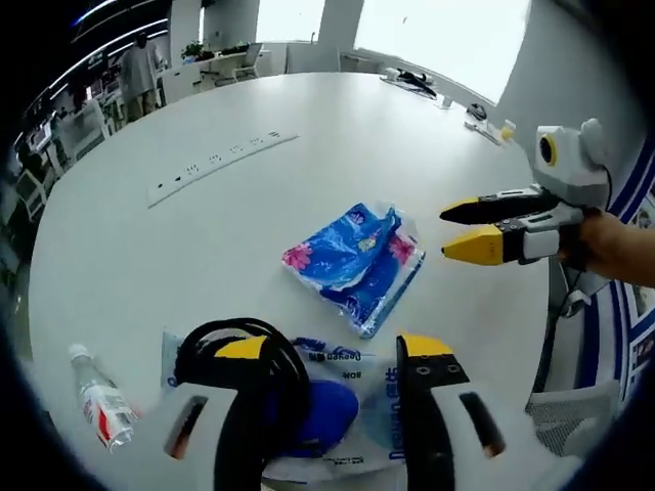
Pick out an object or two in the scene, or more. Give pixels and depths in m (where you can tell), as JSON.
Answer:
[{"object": "white table", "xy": [205, 226], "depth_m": 0.221}, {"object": "long white power strip", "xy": [220, 164], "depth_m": 0.292}, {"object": "blue floral tissue pack", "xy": [358, 261], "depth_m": 0.203}, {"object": "black coiled cable", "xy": [293, 377]}, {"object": "small water bottle", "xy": [102, 403]}]

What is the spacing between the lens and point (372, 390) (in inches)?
5.66

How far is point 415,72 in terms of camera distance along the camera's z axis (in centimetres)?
161.8

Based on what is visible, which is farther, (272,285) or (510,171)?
(510,171)

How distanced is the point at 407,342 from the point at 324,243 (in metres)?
0.139

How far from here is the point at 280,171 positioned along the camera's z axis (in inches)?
11.70

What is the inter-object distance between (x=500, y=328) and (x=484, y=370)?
0.065 metres

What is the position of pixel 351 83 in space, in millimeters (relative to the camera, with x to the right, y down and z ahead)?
(78, -711, 768)

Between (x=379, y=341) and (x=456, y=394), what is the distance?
5.16 inches

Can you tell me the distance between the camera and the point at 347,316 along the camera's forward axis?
0.181m

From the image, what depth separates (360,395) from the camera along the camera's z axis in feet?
0.466

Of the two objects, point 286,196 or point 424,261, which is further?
point 286,196

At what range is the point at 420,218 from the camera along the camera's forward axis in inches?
11.24

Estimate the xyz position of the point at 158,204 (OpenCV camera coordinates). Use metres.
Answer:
(-0.251, -0.055, 0.228)

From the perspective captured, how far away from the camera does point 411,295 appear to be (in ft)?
0.698

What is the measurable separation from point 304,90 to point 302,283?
0.674 m

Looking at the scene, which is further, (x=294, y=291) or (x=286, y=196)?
(x=286, y=196)

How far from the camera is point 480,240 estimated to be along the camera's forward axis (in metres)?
0.129
